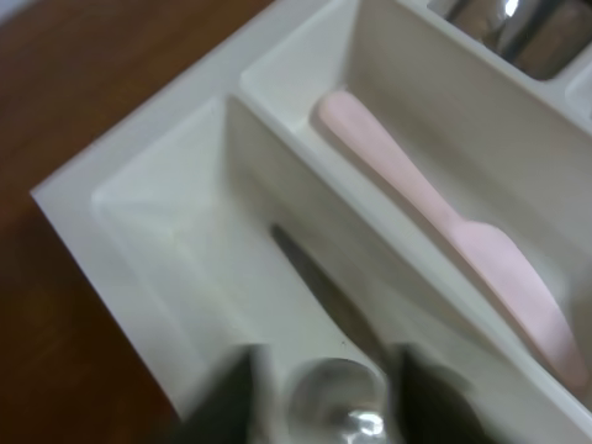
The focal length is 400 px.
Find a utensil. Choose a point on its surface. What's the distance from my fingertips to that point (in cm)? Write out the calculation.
Where the fingertips would meet: at (325, 364), depth ~ 9.5 cm
Utensil: at (489, 258), depth ~ 17.7 cm
Forward = object depth - fingertip depth = 17.7 - 9.5 = 8.2 cm
Right of the fingertips ~ 7.2 cm
Down from the fingertips ~ -1.8 cm
Total distance = sqrt(forward**2 + right**2 + down**2) = sqrt(8.2**2 + 7.2**2 + (-1.8)**2) = 11.1 cm
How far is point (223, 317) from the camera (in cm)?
18.8
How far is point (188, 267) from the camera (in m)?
0.199
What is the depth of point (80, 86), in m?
0.254
